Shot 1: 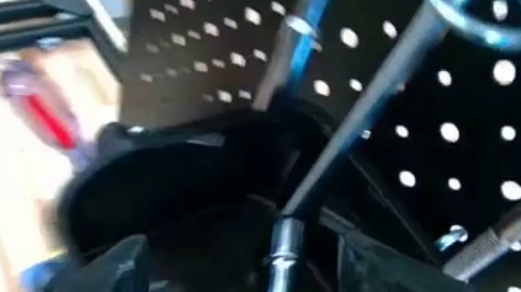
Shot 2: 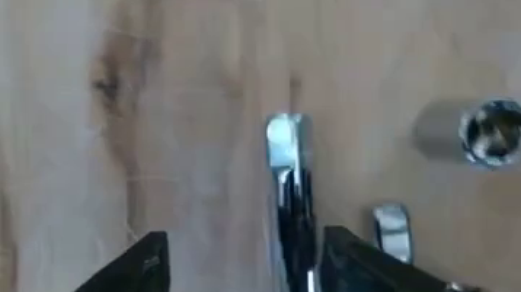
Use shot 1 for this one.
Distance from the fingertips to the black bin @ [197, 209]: 77 millimetres.
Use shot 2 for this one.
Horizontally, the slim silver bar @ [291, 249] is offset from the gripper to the right.
